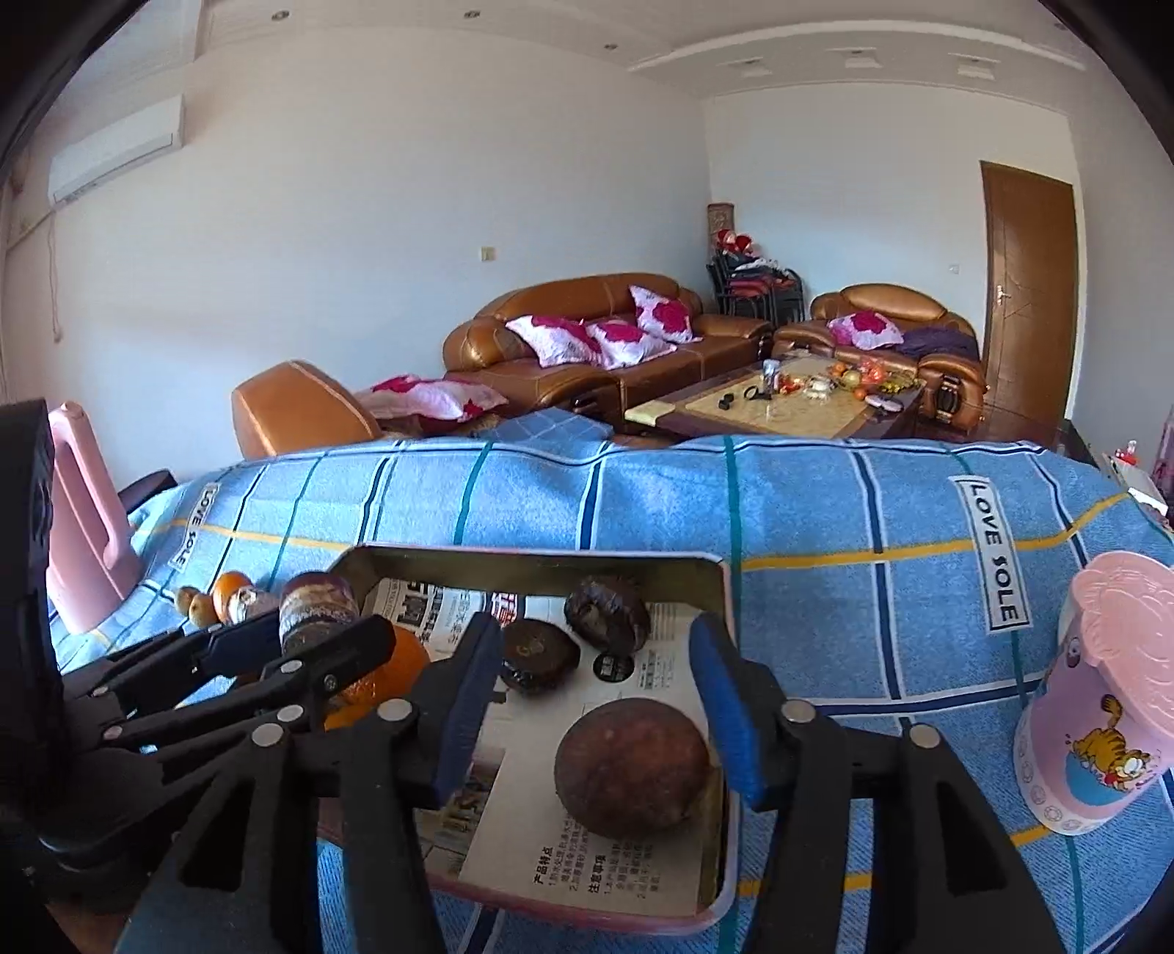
> Picture a shutter sliding down over the image from the top. Which gets covered first: the dark maroon round fruit seen at (605,610) or the brown fruit seen at (633,763)? Return JSON.
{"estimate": "the dark maroon round fruit"}
> Scrolling through this picture from its upper end, which of the dark maroon round fruit seen at (605,610) or the brown fruit seen at (633,763) do you come across first? Return JSON.
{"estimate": "the dark maroon round fruit"}
> Suppose a person claims the dark maroon round fruit seen at (605,610) is farther from the lens than the brown fruit seen at (633,763). Is that person wrong or right? Return JSON.
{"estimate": "right"}
